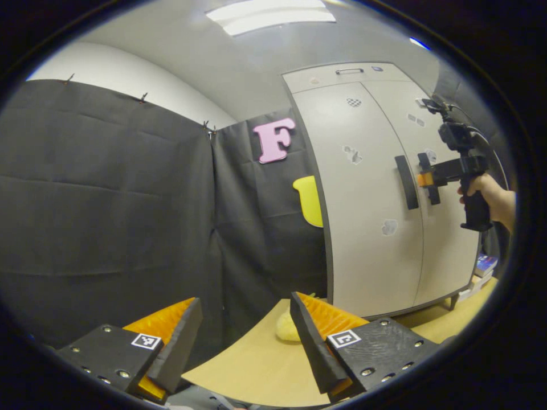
Say the depth of the point at column 361, row 307.
1) 41.8 cm
2) 78.4 cm
3) 22.3 cm
4) 11.9 cm
1)
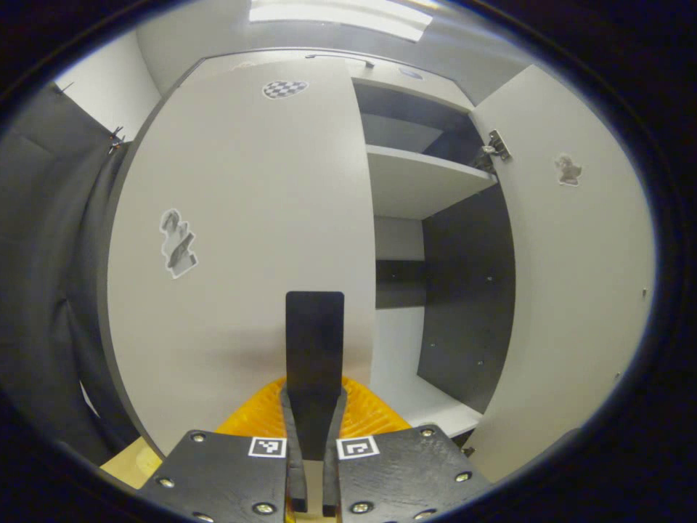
Say the depth of the point at column 150, row 181.
1) 16.2 cm
2) 7.4 cm
1)
